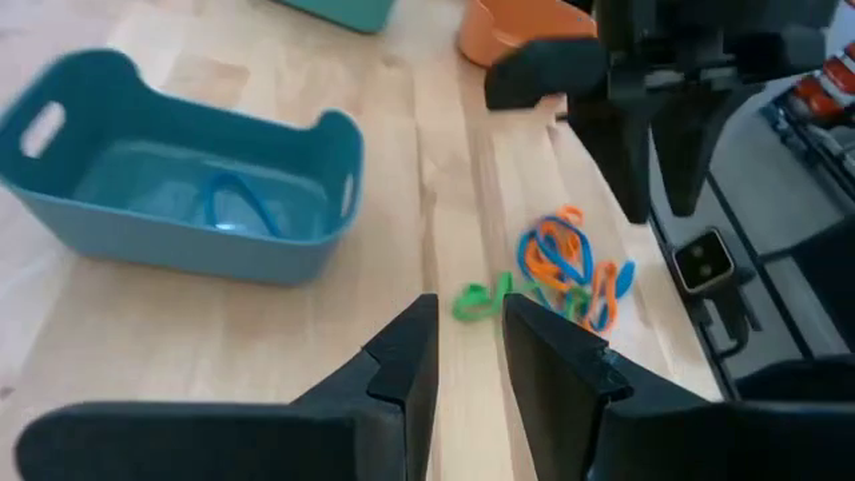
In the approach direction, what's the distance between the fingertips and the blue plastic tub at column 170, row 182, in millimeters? 157 mm.
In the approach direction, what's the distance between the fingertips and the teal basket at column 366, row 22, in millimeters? 363 mm.
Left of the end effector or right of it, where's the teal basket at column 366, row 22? Left.
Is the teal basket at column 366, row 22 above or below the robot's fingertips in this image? Above.
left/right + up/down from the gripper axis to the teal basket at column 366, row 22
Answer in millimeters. 73 mm left; 115 mm up.
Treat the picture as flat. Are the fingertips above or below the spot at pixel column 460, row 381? Above.
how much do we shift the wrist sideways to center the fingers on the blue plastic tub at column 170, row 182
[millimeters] 167 mm left.
